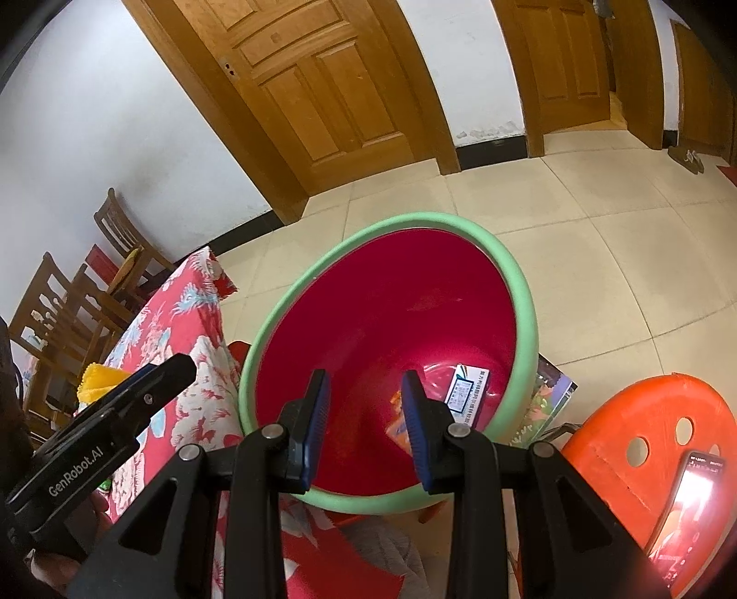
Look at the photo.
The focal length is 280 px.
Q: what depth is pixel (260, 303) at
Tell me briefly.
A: Estimated at 48.0 inches.
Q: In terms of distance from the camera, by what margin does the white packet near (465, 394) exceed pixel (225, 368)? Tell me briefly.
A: About 4.4 inches.
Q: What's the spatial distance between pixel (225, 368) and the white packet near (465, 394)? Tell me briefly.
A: Roughly 11.9 inches.
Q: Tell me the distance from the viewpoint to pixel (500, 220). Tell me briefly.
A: Pixel (500, 220) sits about 36.3 inches away.
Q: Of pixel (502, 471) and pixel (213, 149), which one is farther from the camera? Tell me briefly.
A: Pixel (213, 149) is further.
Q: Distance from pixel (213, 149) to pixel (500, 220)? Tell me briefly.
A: ~53.8 inches
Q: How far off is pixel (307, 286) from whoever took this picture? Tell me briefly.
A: Maybe 11.7 inches.
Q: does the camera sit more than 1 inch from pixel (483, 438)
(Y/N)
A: Y
